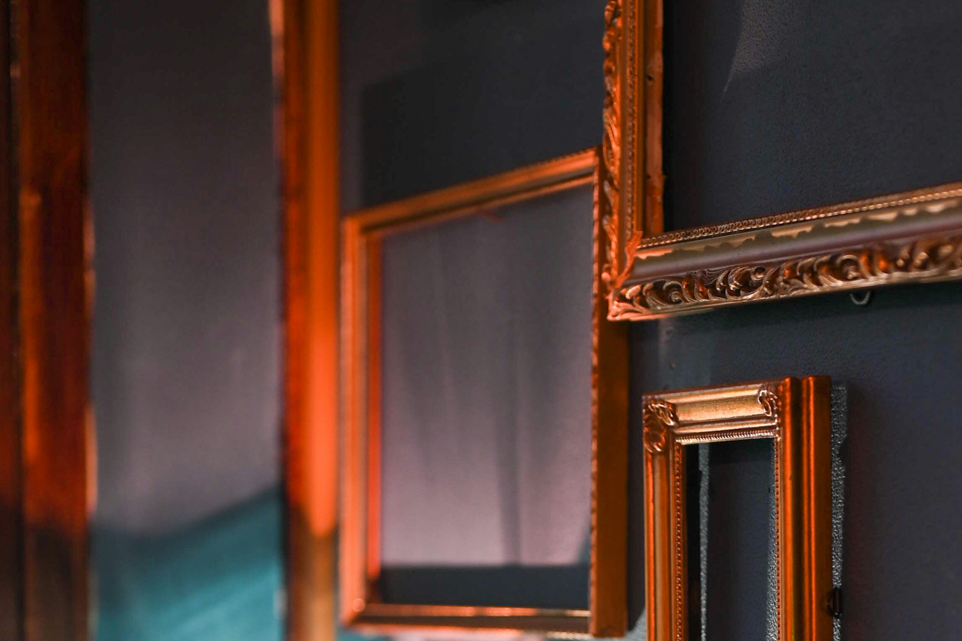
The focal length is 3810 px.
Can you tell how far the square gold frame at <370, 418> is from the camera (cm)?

249.5 centimeters.

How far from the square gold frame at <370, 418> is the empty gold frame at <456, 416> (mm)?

127 millimeters.

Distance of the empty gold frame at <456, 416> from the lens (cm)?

238.6 centimeters.

